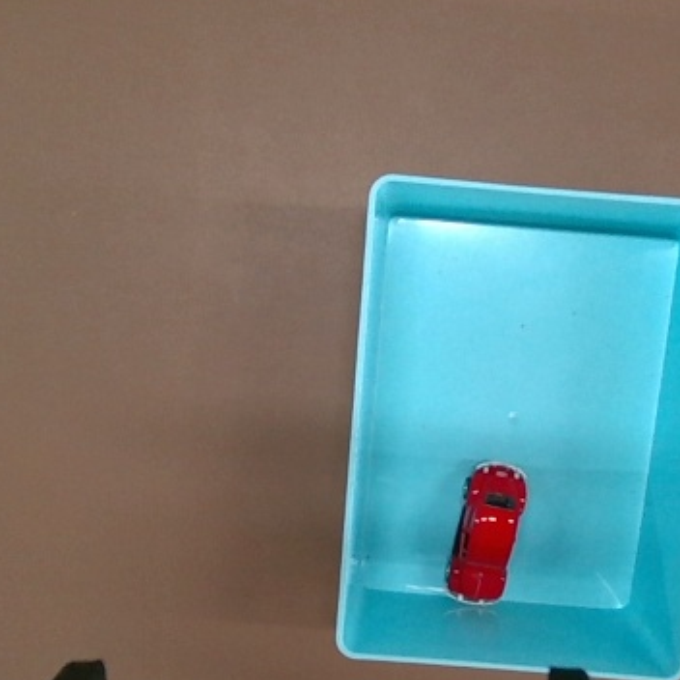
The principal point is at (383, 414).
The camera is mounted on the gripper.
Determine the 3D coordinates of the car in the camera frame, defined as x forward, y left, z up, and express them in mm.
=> [565, -86, -55]
